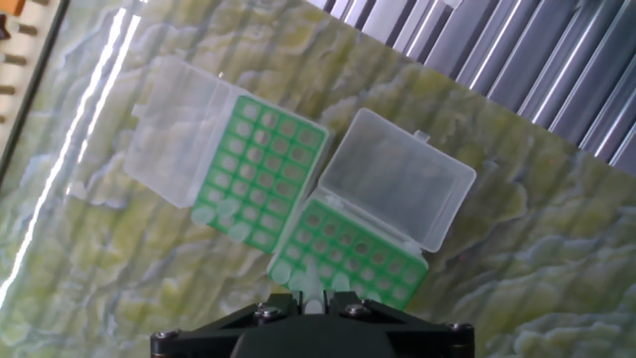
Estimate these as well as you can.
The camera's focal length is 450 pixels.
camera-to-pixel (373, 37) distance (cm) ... 50.4
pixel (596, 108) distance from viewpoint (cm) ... 49.9
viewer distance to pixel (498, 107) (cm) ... 50.4
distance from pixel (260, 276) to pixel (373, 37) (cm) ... 31.3
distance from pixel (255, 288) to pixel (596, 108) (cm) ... 44.4
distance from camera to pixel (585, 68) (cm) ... 49.4
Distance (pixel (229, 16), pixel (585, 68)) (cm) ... 39.9
